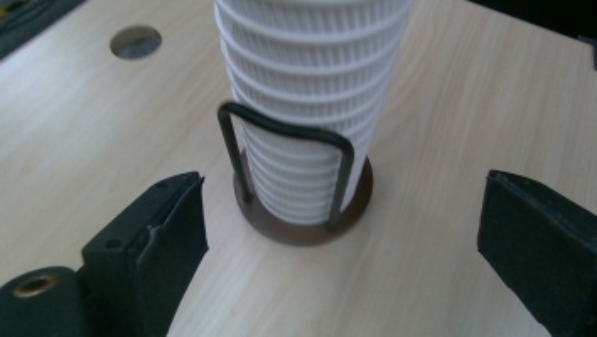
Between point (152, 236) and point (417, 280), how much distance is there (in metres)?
0.23

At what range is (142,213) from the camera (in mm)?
78

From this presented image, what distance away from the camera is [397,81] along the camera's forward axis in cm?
35.2

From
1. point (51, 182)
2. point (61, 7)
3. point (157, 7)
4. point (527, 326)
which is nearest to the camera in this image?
point (527, 326)

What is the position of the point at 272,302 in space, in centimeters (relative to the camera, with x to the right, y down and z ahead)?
(-1.8, 9.0, 24.7)

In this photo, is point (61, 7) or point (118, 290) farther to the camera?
point (61, 7)

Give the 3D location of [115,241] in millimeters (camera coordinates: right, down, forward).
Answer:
(-34, 14, 69)

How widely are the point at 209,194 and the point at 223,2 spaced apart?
18.1 centimetres

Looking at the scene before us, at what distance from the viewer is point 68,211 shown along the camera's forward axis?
0.28 meters

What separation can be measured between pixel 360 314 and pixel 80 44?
35.6 cm

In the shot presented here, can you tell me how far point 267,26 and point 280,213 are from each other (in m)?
0.15

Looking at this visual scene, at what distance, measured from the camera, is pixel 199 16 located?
388mm

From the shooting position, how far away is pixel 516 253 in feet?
0.27

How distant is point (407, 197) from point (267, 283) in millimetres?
127

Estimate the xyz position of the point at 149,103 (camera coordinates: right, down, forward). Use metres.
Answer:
(-0.132, -0.058, 0.327)

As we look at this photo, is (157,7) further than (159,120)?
Yes

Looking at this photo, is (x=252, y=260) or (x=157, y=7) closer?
(x=252, y=260)

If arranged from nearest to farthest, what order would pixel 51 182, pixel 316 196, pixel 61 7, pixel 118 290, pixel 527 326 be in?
pixel 118 290
pixel 316 196
pixel 527 326
pixel 51 182
pixel 61 7

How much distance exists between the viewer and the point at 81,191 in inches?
11.15

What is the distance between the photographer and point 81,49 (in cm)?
35.7

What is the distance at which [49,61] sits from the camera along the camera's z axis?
34.8cm

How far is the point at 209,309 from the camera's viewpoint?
0.798ft

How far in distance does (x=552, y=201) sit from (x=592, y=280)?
0.02m
